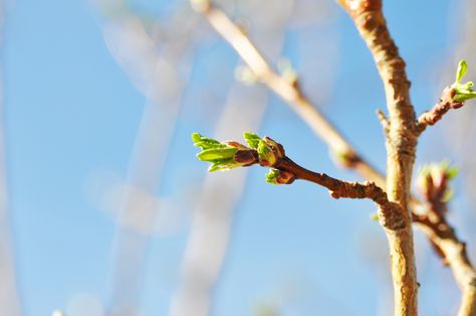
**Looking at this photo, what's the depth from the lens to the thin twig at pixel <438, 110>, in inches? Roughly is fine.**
9 in

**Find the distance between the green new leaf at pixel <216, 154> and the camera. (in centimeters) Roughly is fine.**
22 cm

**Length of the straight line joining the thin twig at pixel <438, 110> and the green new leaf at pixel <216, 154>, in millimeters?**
61 mm

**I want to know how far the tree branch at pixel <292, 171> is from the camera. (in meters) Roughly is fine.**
0.22 m

